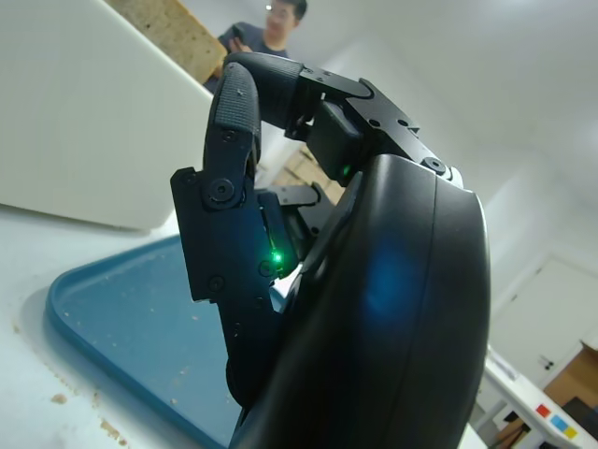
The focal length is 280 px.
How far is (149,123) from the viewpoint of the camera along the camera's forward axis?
0.737 ft

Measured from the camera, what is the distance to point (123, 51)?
18.2 cm

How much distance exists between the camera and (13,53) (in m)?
0.145

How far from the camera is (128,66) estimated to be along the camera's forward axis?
0.190 meters

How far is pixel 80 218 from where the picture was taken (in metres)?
0.231

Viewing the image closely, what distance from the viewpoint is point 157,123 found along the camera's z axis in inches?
9.09

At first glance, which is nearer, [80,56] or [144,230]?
[80,56]

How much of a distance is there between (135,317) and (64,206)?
106 mm

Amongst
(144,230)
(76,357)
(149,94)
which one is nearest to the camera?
(76,357)

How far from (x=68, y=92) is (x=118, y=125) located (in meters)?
0.038

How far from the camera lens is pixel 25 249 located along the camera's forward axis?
17.9 cm

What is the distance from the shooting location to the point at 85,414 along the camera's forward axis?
127 mm

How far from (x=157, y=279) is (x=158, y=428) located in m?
0.122

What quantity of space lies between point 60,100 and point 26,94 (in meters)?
0.017

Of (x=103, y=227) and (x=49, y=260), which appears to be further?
(x=103, y=227)

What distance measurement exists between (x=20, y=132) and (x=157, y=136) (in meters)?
0.089

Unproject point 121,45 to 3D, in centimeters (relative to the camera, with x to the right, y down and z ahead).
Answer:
(-10.8, -11.2, 17.9)

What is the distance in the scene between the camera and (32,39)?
0.481ft

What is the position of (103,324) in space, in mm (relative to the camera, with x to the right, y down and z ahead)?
(-115, 64, 172)

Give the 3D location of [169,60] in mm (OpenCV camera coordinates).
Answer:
(-89, -118, 208)

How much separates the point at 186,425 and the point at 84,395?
53 mm

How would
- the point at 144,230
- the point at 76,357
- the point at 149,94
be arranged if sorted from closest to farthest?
the point at 76,357 → the point at 149,94 → the point at 144,230

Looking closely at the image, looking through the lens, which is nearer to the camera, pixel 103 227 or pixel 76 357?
pixel 76 357
